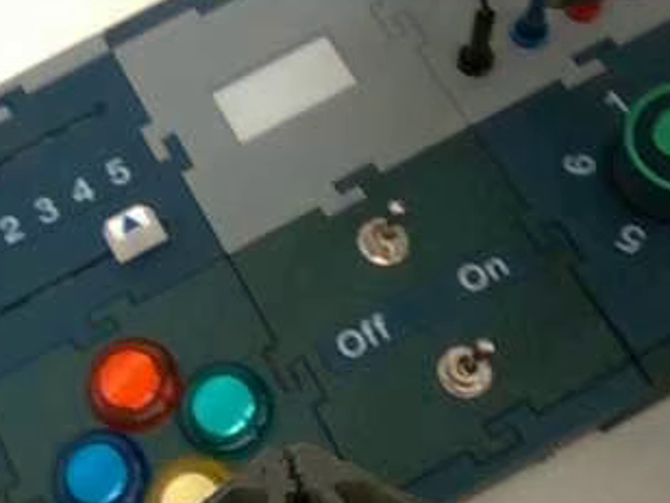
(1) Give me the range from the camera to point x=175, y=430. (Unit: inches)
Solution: About 12.2 in.
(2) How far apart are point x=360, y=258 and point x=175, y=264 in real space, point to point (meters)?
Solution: Approximately 0.065 m.
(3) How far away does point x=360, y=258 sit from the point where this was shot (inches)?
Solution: 13.1 in, roughly.
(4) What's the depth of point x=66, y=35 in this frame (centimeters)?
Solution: Point x=66, y=35 sits about 46.3 cm away.
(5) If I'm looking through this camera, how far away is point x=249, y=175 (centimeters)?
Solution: It's roughly 34.5 cm from the lens.
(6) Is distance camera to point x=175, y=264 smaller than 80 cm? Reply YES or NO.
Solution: YES
